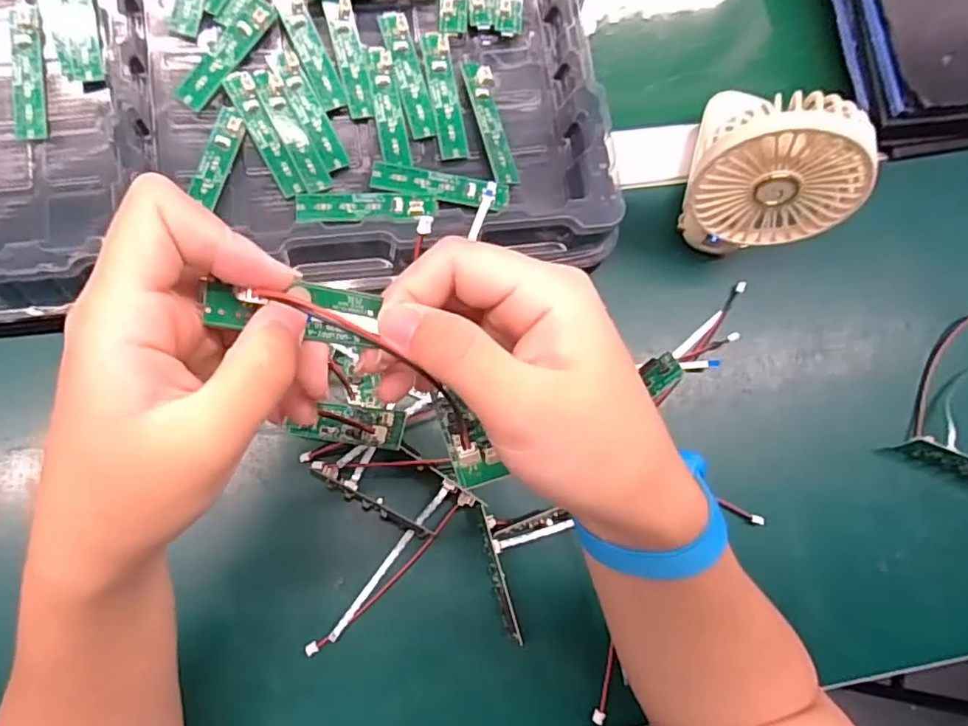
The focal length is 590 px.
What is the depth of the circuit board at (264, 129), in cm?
35.6
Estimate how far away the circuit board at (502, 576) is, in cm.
35.1
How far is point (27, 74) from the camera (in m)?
0.35
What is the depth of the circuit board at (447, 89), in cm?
37.0
